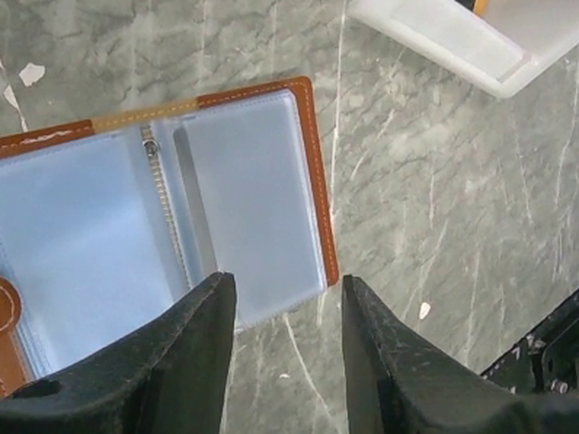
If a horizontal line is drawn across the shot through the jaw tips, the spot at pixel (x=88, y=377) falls below it.
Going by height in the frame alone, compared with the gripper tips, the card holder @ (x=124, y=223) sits higher.
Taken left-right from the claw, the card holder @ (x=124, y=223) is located 71mm to the left.
